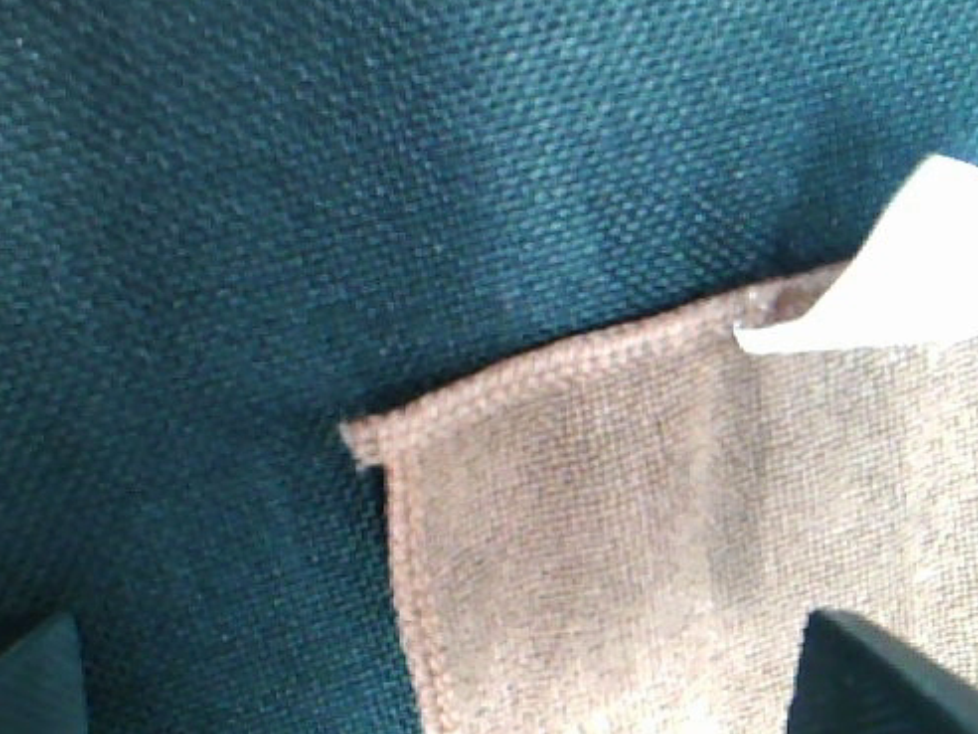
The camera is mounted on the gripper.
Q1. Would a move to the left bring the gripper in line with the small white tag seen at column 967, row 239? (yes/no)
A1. No.

